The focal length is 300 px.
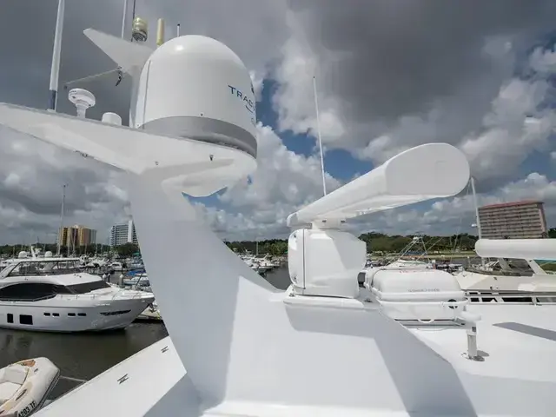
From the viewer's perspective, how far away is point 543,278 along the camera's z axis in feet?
33.0

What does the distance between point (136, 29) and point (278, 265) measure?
60908 mm

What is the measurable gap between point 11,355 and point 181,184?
17.3m

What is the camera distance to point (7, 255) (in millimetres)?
49562

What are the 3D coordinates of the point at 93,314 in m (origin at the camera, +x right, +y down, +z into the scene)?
(-9.72, 5.56, 15.82)

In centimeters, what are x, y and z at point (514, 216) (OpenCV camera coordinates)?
(1476, 51, 1873)

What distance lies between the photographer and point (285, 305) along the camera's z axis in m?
2.41

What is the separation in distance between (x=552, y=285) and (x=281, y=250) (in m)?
51.2

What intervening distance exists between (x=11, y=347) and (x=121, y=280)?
9822mm

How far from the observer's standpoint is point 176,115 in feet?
8.05

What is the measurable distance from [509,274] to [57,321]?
2272cm

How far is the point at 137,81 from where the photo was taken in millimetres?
2852

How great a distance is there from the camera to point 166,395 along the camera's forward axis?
2531mm

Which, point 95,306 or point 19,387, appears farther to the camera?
point 95,306

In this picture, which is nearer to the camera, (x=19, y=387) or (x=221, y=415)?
(x=221, y=415)

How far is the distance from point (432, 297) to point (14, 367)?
340 inches

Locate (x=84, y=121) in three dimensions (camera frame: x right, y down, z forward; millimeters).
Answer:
(-1320, -596, 2053)

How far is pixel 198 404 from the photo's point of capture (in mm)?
2359

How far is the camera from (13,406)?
5.30 metres

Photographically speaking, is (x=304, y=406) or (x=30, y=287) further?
(x=30, y=287)

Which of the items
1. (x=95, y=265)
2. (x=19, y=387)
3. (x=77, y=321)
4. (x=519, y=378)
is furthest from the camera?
(x=95, y=265)

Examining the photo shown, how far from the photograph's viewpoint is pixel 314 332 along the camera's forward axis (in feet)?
7.68

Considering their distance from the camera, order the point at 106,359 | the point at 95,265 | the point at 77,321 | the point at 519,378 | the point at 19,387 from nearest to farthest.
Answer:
1. the point at 519,378
2. the point at 19,387
3. the point at 106,359
4. the point at 77,321
5. the point at 95,265
